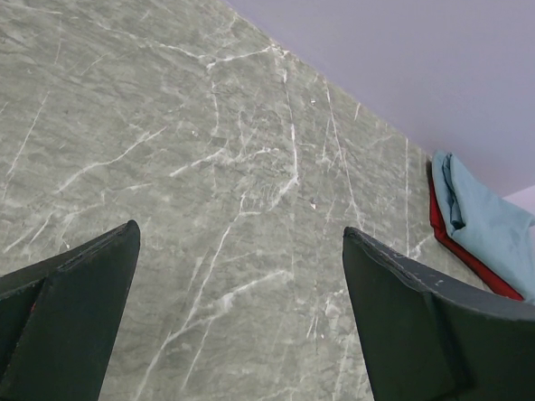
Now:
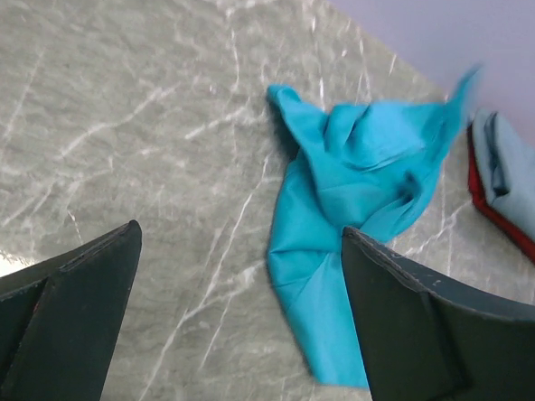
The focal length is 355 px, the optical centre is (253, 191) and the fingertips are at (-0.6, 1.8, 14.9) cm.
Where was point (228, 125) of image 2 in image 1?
[208, 164]
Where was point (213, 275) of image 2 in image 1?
[195, 300]
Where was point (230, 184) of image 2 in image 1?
[211, 217]
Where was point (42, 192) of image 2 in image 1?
[40, 223]
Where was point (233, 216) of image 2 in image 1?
[213, 246]
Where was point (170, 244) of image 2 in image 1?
[155, 271]
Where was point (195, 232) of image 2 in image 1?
[178, 261]
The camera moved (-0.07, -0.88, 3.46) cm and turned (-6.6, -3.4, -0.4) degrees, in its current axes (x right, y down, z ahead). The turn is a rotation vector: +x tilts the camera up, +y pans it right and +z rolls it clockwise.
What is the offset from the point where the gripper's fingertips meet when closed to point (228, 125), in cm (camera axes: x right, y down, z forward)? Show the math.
In image 1: (208, 164)
Lens distortion: small
With the camera's turn undone = (208, 164) rotated by (6.6, 3.4, 0.4) degrees = (229, 122)
Disparity in y = 122 - 125 = -3 px, too small to triangulate
Estimated depth: about 34.2 cm
Right of the camera = (x - centre x) * depth / focal length = (228 - 253) * 34.2 / 355 = -2.4 cm
Down from the camera = (y - centre y) * depth / focal length = (125 - 191) * 34.2 / 355 = -6.4 cm
From the fingertips = (right, down, depth) - fingertips = (-2.4, -6.4, 34.2) - (-0.6, 1.8, 14.9) = (-1.8, -8.2, 19.3) cm
Would the fingertips close on that exact spot? no
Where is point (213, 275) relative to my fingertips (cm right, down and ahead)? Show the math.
In image 1: (195, 300)
Lens distortion: small
With the camera's turn undone = (195, 300) rotated by (6.6, 3.4, 0.4) degrees = (217, 256)
Disparity in y = 256 - 275 = -19 px
Pixels from centre = 256 - 191 = 65 px
Depth = (focal length * move down - pixels from centre * move ahead) / disparity = (355 * (-0.88) - 65 * 3.46) / (-19) = (-312.4 - 224.9) / (-19) = -537.3 / (-19) = 28.3 cm
Right of the camera = (x - centre x) * depth / focal length = (213 - 253) * 28.3 / 355 = -3.2 cm
Down from the camera = (y - centre y) * depth / focal length = (275 - 191) * 28.3 / 355 = 6.7 cm
From the fingertips = (right, down, depth) - fingertips = (-3.2, 6.7, 28.3) - (-0.6, 1.8, 14.9) = (-2.6, 4.9, 13.4) cm
Would the fingertips close on that exact spot? no
